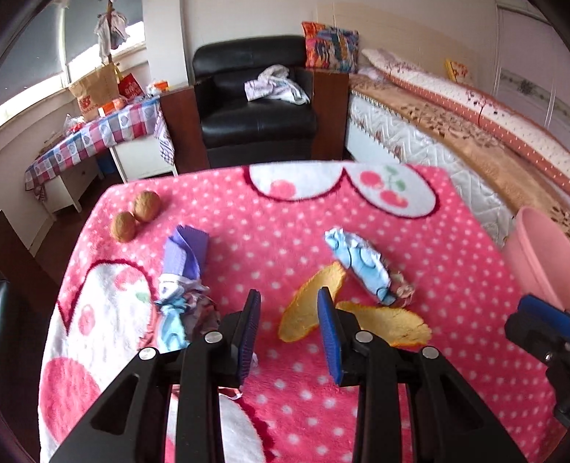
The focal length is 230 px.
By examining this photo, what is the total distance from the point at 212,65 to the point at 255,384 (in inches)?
62.97

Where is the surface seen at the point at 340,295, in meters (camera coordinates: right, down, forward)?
(0.043, 0.049, 0.164)

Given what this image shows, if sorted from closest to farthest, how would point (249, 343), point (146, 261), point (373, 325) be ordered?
point (249, 343)
point (373, 325)
point (146, 261)

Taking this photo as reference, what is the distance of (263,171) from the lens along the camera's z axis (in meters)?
0.27

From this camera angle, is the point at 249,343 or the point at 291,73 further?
the point at 291,73

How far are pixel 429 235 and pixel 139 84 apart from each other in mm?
1987

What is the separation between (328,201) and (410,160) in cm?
60.1

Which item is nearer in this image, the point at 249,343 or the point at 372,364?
the point at 372,364

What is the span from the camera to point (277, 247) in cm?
19.7

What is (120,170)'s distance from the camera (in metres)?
1.03

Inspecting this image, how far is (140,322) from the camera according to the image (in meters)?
0.14

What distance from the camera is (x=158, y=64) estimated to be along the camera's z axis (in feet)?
3.47

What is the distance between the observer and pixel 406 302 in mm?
147

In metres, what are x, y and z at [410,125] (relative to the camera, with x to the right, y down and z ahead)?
(0.413, -0.356, 0.605)

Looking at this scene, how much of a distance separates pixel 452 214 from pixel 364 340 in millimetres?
237

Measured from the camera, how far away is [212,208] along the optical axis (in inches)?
9.29

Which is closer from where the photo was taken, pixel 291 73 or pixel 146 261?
pixel 146 261

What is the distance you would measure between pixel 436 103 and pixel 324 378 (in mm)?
1034

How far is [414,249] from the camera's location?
0.629 feet

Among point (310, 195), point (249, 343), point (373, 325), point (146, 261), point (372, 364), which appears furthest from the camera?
point (310, 195)

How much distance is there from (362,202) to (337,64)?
138.5cm

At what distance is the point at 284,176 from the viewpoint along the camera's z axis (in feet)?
0.87

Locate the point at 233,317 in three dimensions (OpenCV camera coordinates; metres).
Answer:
(-0.023, 0.038, 0.094)
